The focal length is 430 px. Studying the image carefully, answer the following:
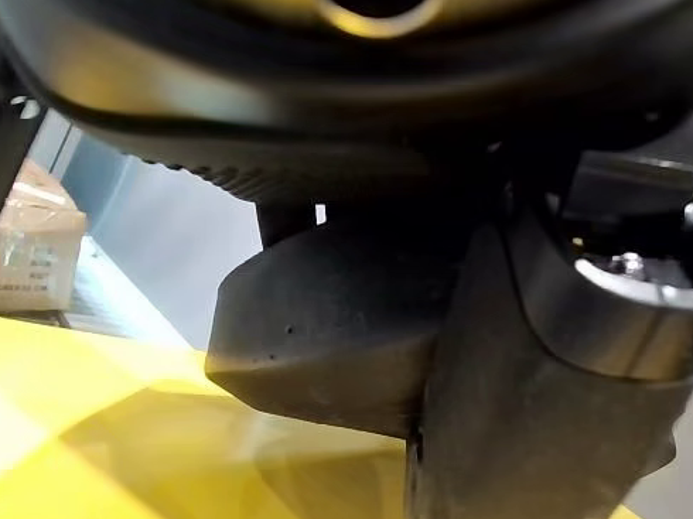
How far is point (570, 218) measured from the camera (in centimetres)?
5.0

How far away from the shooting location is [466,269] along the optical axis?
59 millimetres

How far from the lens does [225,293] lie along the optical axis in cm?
10.3

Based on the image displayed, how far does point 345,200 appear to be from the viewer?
7.8cm

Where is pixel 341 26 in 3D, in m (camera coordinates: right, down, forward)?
(0.000, -0.022, 0.043)

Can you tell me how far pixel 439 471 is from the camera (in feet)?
0.227

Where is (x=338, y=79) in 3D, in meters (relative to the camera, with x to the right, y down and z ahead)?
(-0.001, -0.018, 0.045)

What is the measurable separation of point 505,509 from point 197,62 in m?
0.074

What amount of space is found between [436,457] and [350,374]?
0.066ft

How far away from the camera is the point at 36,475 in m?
0.102

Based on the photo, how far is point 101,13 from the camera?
0.148ft

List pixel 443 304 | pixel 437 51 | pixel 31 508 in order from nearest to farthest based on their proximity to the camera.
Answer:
pixel 437 51 < pixel 443 304 < pixel 31 508

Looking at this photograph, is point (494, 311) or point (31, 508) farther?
point (31, 508)

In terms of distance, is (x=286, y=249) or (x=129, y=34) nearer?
(x=129, y=34)

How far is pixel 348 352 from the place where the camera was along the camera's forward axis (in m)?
0.073

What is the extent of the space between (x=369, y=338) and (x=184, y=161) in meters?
0.037

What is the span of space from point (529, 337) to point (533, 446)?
0.058 ft

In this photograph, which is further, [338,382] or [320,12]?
[338,382]

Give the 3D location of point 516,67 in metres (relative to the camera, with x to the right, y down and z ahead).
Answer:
(0.017, -0.019, 0.041)

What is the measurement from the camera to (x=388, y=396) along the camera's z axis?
7.6 centimetres

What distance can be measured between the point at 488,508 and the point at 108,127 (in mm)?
77

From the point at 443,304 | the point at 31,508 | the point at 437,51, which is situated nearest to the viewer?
the point at 437,51

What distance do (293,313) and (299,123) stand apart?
43 millimetres
